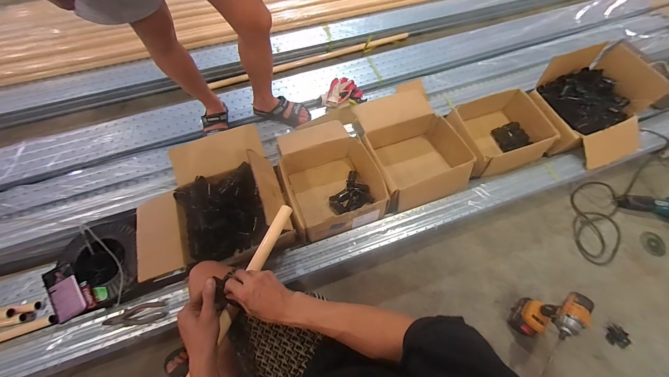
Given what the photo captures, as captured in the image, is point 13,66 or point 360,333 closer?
point 360,333

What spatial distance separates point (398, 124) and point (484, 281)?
68.7 centimetres

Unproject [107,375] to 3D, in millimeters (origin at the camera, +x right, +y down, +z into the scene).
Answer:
(-724, 596, 908)

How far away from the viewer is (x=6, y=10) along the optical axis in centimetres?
136.2

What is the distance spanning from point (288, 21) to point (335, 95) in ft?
1.940

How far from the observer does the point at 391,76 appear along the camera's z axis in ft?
4.446

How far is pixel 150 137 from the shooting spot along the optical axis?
1.120 meters

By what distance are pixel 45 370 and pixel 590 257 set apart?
1.853m

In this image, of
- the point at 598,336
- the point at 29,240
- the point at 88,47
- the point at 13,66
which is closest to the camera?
the point at 29,240

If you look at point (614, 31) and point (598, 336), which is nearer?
point (598, 336)

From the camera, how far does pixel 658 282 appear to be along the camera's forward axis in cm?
111.2

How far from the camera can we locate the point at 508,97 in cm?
124.9

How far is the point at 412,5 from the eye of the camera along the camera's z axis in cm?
157.2

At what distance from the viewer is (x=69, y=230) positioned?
3.062 ft

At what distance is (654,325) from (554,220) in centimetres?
46.6

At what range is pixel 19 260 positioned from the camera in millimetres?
912

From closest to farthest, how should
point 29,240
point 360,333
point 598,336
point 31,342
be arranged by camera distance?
point 360,333
point 31,342
point 29,240
point 598,336

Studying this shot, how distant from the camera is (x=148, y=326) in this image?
2.663ft

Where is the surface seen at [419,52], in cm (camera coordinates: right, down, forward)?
(42.7, -68.5, 143.3)

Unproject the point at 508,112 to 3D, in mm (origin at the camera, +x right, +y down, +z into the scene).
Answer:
(778, -340, 1271)

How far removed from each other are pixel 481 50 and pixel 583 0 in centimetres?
85.5

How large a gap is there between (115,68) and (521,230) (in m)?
1.898

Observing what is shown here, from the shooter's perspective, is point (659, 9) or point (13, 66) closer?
point (13, 66)
